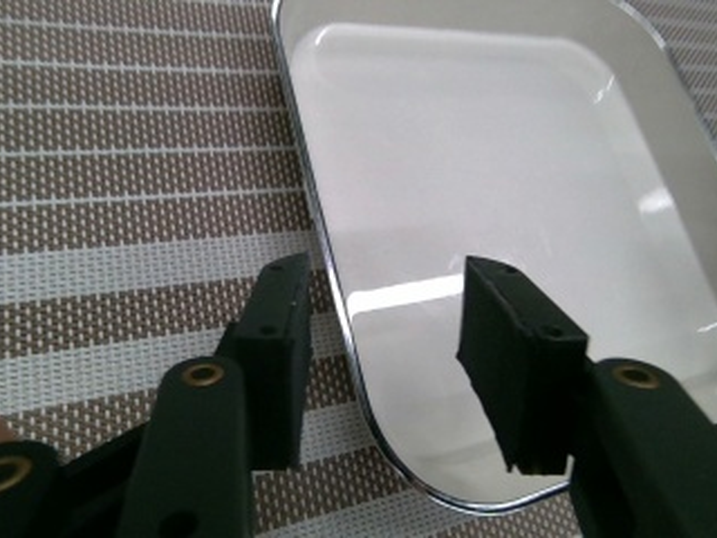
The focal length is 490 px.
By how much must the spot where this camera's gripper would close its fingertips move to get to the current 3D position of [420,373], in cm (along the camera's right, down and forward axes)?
(1.0, 2.0, 1.5)

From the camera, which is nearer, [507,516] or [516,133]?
[507,516]

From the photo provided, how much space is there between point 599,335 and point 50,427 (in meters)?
0.15

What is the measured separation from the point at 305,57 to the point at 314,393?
99 mm

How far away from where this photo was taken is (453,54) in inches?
6.74

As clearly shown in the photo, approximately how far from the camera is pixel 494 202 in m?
0.16

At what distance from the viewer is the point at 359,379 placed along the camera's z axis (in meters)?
0.11

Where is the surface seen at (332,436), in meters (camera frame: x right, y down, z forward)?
(-0.006, 0.040, 0.115)

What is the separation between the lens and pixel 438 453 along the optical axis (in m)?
0.12

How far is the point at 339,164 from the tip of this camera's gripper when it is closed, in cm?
4.8

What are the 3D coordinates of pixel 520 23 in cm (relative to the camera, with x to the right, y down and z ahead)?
(6.1, -9.2, 18.4)

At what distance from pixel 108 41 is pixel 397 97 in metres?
0.09

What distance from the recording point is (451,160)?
0.513 ft

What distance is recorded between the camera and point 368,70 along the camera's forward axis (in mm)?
156

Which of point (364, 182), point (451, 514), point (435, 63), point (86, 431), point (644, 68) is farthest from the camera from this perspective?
point (644, 68)

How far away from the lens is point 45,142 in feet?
0.38

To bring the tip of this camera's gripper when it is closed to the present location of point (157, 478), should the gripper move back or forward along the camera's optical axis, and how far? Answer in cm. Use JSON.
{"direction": "back", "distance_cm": 6.4}

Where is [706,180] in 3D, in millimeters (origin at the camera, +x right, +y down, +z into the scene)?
(129, -33, 183)

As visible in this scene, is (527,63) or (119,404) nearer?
(119,404)

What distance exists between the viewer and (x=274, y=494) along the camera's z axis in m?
0.11

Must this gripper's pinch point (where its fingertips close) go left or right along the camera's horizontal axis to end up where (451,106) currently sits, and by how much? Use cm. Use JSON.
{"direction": "right", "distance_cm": 2.5}

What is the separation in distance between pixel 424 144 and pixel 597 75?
0.09 metres

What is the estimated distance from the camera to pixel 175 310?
112mm

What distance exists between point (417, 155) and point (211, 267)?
7.3 cm

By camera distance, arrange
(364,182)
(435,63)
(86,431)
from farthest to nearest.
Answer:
1. (435,63)
2. (364,182)
3. (86,431)

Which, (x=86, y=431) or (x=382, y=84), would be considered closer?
(x=86, y=431)

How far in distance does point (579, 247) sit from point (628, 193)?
3.7 cm
